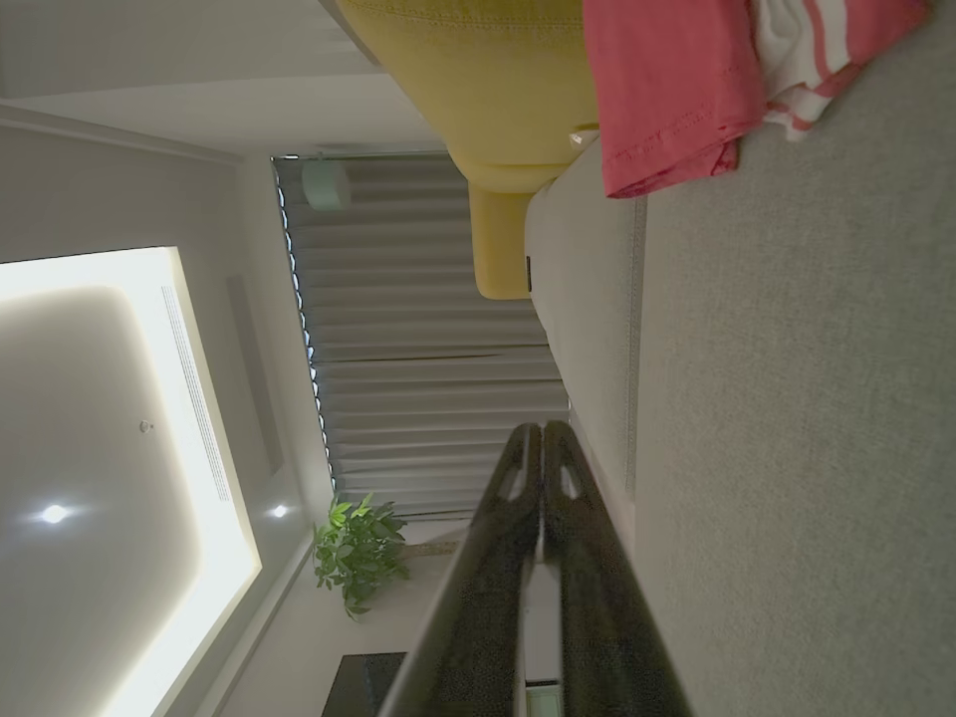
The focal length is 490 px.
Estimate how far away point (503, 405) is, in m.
4.163
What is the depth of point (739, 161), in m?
0.220
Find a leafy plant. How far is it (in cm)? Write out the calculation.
Position in the image: (358, 541)
Endpoints: (315, 558), (401, 553)
Span in the image = √((401 - 315)² + (558 - 553)²) = 86 px
Actual span ≈ 60.7 cm
Distance from the camera = focal length × actual span / span in the image = 490 × 60.7 / 86 = 345.8 cm
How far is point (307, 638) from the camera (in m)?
3.109
